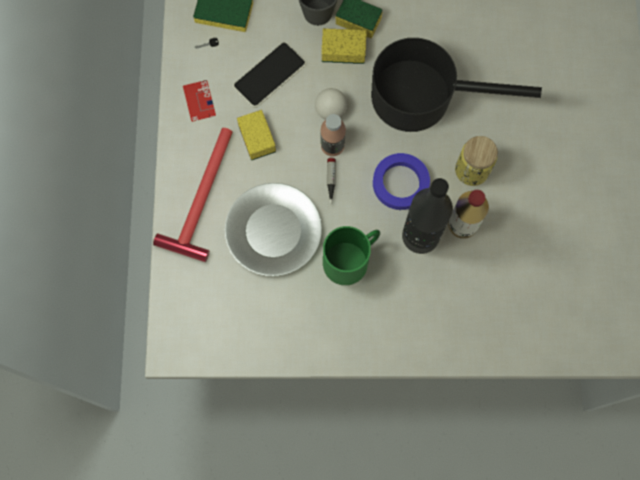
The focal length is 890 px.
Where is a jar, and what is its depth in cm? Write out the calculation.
Position in the image: (476, 160)
Opposite edges: (461, 153), (492, 168)
Apparent size = sqrt((492 - 461)^2 + (168 - 153)^2) = 34 px
True size: about 6.9 cm
Distance = focal length * true size / apparent size = 890 * 6.9 / 34 = 180.6 cm
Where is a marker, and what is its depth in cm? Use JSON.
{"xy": [331, 177], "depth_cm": 180.4}
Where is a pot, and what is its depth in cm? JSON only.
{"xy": [424, 84], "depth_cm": 187.6}
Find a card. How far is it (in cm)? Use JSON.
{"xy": [199, 100], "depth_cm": 187.0}
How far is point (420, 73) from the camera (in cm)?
188.3
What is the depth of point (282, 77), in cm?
187.6
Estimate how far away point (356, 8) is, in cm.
188.5
